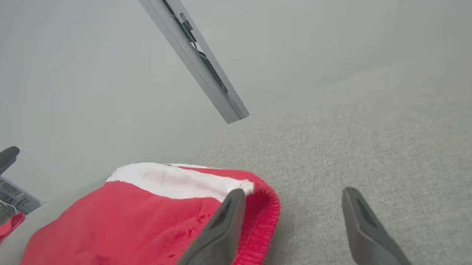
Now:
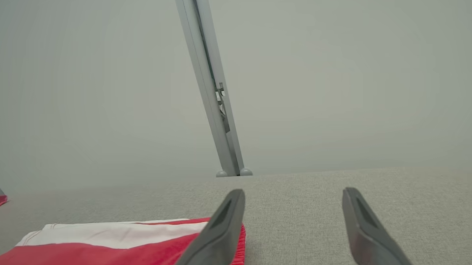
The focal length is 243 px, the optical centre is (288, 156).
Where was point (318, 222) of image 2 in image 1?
[325, 157]
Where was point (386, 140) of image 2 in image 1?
[418, 16]
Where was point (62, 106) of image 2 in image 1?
[46, 106]
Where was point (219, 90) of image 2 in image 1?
[184, 24]
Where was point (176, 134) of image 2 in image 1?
[163, 96]
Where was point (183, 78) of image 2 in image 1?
[138, 25]
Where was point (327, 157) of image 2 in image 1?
[343, 66]
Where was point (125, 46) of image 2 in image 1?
[61, 11]
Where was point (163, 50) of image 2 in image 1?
out of view
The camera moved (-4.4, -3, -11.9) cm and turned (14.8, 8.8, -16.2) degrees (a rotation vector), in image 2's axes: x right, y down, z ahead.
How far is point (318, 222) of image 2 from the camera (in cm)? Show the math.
Same point in image 1: (325, 157)
Lens distortion: small
With the camera's turn undone = (325, 157) rotated by (-14.8, -8.8, 16.2) degrees = (278, 226)
Shift in x = 278 - 318 = -40 px
Pixels from centre = 278 - 288 = -10 px
Depth = (focal length · move right - pixels from centre · move ahead) / shift = (243 · (-4.4) - (-10) · (-11.9)) / (-40) = (-1069.2 - 119) / (-40) = -1188.2 / (-40) = 29.7 cm
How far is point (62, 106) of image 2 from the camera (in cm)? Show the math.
Same point in image 1: (46, 106)
Lens distortion: too large to triangulate
Estimated depth ≈ 69.0 cm
